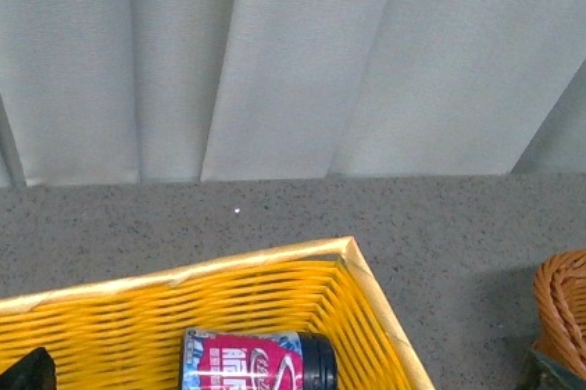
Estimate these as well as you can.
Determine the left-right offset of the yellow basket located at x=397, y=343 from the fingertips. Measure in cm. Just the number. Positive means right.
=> 7.6
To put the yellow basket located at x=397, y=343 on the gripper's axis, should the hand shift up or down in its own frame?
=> down
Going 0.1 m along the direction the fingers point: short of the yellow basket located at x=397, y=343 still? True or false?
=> true
